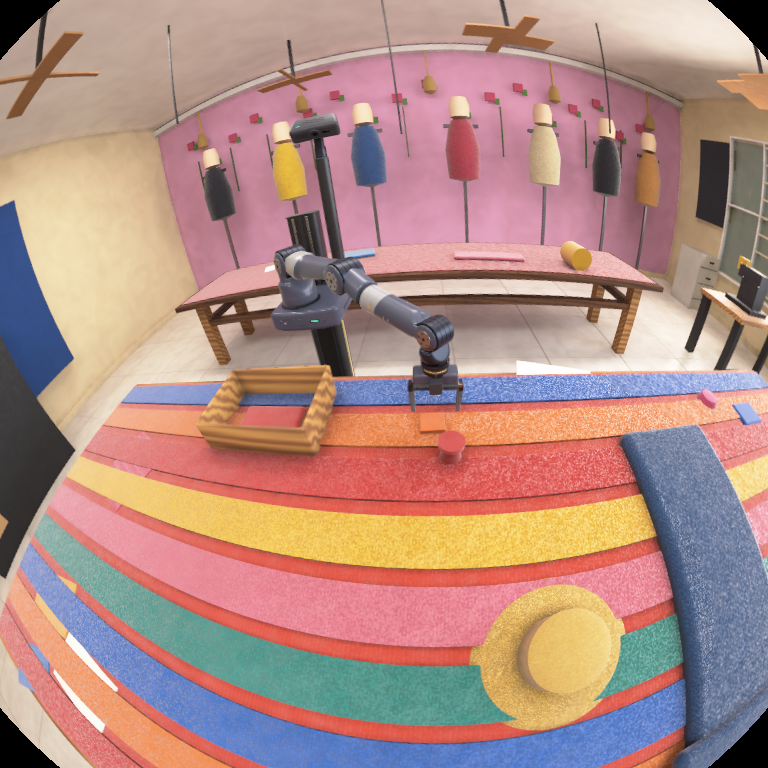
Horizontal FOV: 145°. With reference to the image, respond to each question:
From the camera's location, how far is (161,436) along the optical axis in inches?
36.43

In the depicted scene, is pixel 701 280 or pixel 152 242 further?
pixel 152 242

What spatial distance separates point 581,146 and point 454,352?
4073mm

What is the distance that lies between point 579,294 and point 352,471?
3.84 m

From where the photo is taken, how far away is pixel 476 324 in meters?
2.79

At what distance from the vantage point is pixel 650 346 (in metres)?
2.22

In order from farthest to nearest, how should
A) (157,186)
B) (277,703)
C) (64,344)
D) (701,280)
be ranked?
(157,186), (701,280), (64,344), (277,703)

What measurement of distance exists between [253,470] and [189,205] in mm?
5653

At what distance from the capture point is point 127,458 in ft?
2.73

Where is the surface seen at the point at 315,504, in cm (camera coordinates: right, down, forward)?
(-16.7, 29.4, 68.6)

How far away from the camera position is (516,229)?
3.93 metres

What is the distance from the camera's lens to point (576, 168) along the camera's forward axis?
309.2cm

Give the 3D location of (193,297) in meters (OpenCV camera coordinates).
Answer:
(-1.776, -0.806, 2.360)

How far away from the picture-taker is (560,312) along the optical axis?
2.87 meters

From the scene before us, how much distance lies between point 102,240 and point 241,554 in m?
4.97

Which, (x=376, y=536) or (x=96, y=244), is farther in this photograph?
(x=96, y=244)

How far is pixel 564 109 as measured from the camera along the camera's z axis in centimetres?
252.4

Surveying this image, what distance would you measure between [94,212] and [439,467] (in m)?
5.31

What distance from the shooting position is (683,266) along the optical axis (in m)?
2.75

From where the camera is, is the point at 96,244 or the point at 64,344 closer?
the point at 64,344

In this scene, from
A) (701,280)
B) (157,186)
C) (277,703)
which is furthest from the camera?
(157,186)

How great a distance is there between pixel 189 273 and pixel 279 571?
6.08m

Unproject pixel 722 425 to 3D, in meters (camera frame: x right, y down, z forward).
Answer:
(1.256, 0.154, 0.603)
